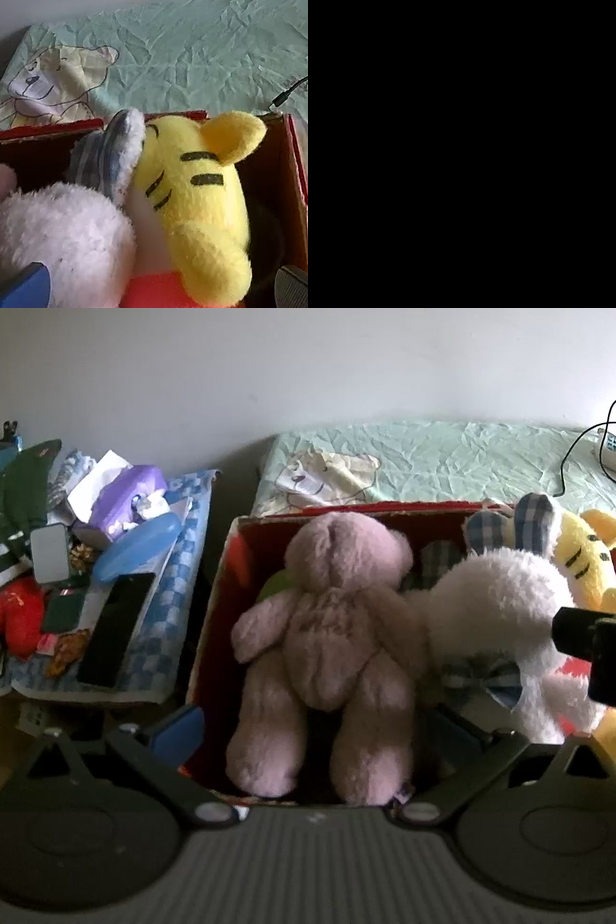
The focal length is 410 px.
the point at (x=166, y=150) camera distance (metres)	0.201
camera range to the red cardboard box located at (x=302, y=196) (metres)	0.204
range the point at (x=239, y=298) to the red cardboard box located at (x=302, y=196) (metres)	0.065
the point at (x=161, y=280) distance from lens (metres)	0.192
